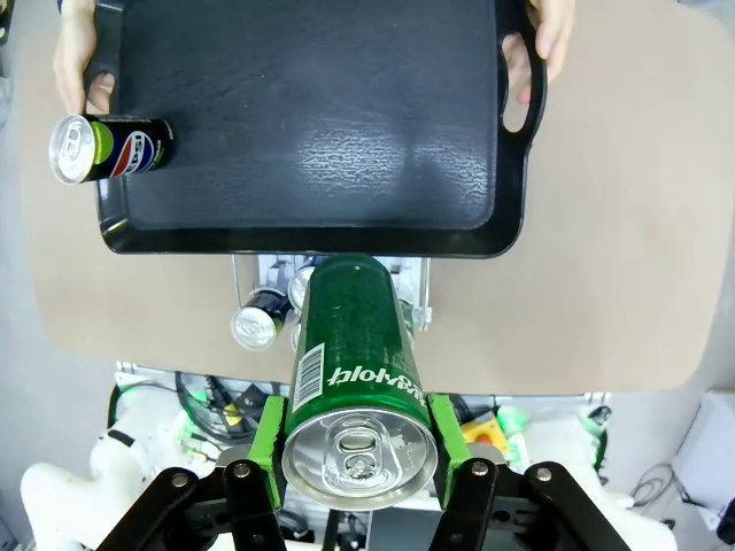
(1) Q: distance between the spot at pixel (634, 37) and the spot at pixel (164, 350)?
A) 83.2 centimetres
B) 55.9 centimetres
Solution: A) 83.2 centimetres
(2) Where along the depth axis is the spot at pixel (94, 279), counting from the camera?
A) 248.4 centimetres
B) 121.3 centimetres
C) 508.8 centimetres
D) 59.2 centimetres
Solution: D) 59.2 centimetres
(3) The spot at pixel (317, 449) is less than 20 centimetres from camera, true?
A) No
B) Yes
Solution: B) Yes
